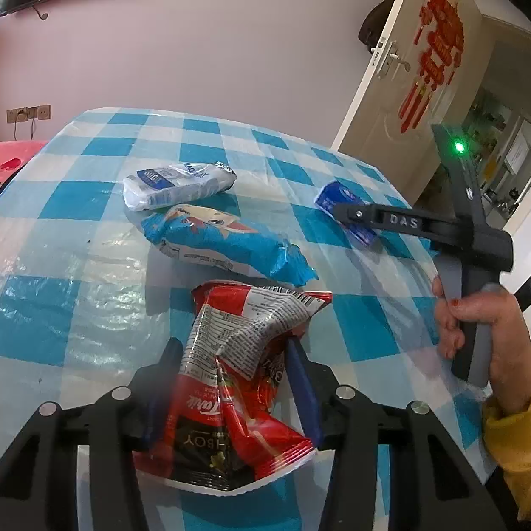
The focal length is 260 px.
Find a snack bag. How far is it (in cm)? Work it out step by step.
Pixel: (191, 233)
Endpoints: (142, 221), (306, 260)
Apparent span = sqrt((306 - 142)^2 + (260 - 221)^2) = 169 px
Real span ≈ 9.7 cm
Distance from the camera = focal length * real span / apparent span = 260 * 9.7 / 169 = 14.9 cm
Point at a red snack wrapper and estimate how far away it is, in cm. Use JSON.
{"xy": [221, 443], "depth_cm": 8.4}
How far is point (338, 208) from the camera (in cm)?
23.4
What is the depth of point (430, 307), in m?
0.221
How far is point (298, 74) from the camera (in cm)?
103.0
